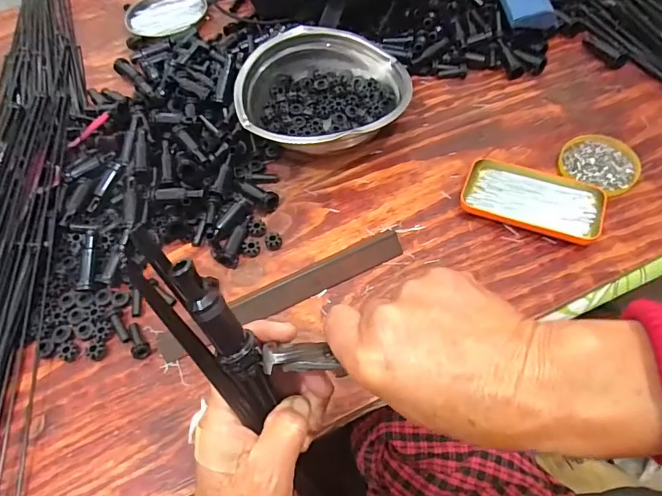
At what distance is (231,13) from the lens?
0.790 m

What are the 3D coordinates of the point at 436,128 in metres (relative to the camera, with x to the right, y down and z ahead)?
(0.137, -0.155, 0.604)

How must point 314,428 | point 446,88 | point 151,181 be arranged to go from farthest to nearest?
point 446,88, point 151,181, point 314,428

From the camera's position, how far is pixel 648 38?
0.643m

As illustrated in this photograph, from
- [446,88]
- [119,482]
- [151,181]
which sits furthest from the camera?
[446,88]

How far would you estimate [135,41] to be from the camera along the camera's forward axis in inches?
29.53

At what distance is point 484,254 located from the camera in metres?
0.492

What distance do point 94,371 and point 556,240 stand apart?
49.5cm

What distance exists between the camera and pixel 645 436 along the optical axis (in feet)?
0.568

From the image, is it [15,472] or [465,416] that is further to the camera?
[15,472]

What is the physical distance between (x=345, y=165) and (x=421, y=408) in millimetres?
410

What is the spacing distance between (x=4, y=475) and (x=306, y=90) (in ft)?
1.727

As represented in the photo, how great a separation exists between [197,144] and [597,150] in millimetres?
479

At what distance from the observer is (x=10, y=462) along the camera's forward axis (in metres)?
0.417

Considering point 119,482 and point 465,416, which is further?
point 119,482

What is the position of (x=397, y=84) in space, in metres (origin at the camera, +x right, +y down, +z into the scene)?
(0.086, -0.211, 0.599)

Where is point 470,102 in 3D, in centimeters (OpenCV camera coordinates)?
(18.8, -19.6, 62.5)

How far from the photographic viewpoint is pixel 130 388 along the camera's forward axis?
44.7 cm

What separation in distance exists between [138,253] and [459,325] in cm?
40.4

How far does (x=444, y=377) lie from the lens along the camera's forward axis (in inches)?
8.13

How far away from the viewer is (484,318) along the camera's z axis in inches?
8.41

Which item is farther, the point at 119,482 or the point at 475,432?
the point at 119,482

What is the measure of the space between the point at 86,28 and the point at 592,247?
86.0 cm
